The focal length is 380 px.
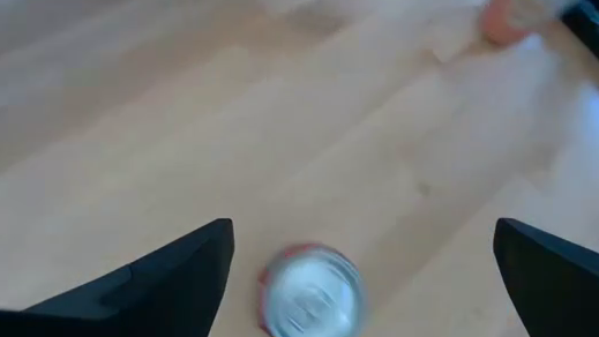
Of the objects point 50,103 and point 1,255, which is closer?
point 1,255

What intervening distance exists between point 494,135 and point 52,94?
42.6 cm

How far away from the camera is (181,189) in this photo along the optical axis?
1.072 feet

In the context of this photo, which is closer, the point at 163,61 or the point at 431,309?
the point at 431,309

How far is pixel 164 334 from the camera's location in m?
0.074

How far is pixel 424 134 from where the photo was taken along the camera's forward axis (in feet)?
1.229

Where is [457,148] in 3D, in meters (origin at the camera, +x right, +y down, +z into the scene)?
(0.164, -0.021, 0.375)

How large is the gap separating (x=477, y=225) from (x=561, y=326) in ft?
0.997

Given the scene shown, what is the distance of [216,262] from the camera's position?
0.095 m

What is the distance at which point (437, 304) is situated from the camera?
0.327 metres

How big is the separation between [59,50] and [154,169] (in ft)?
0.463

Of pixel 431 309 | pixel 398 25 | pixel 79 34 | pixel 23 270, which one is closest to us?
pixel 23 270

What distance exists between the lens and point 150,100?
0.346 metres

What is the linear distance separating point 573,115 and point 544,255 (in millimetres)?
430

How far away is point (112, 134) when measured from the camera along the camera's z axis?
33.2 cm

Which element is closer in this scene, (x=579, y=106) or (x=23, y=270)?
(x=23, y=270)

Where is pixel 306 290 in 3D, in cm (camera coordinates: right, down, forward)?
(0.6, 10.1, 30.9)

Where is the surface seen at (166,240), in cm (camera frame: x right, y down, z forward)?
(-10.8, 5.9, 31.4)

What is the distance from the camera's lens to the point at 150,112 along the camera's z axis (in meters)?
0.343

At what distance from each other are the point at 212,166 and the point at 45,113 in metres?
0.146

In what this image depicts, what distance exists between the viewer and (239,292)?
30.9 centimetres

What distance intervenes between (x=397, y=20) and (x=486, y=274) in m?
0.284

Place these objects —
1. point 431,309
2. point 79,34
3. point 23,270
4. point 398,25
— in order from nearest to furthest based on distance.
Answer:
point 23,270, point 431,309, point 79,34, point 398,25
